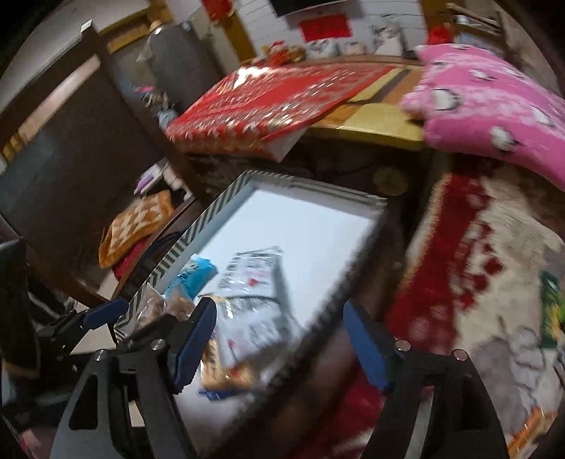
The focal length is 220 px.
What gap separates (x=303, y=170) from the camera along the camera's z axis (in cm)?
60.3

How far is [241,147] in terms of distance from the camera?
0.61 metres

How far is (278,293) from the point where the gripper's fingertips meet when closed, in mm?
72

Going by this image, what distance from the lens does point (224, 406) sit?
0.16m

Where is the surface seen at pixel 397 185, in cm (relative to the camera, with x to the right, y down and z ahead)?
(25.9, -12.8, 41.4)

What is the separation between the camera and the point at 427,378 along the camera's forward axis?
54mm

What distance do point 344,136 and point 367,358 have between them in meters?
0.41

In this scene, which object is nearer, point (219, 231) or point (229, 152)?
point (219, 231)

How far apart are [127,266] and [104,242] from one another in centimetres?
23.1

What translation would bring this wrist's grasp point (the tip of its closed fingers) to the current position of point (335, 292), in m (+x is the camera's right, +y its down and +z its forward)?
(0.045, 0.004, 0.043)

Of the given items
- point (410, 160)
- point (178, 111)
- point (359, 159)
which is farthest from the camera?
point (178, 111)

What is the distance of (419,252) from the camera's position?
0.745ft

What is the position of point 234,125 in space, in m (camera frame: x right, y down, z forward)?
(-0.136, -0.357, 0.576)

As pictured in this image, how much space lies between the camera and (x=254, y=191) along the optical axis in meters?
0.35

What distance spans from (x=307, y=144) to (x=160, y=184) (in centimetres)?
117.3

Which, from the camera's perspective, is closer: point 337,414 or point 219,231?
point 337,414

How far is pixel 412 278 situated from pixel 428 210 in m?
0.11

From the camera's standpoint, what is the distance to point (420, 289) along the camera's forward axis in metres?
0.19

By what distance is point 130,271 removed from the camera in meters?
0.36

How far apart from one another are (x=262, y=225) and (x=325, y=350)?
0.604 feet

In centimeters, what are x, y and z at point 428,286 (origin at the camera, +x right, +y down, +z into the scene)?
(15.8, 4.5, 18.7)

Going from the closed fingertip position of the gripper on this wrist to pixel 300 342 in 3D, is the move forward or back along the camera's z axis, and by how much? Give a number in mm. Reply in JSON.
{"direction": "forward", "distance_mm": 26}

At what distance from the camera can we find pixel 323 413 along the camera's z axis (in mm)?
150

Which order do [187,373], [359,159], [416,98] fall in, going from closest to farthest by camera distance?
1. [187,373]
2. [416,98]
3. [359,159]

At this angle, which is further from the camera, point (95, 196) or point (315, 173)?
point (315, 173)

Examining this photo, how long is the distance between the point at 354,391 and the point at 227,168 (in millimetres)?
901

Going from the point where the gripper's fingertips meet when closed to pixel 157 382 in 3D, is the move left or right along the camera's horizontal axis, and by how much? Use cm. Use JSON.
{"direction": "left", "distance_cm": 4.1}
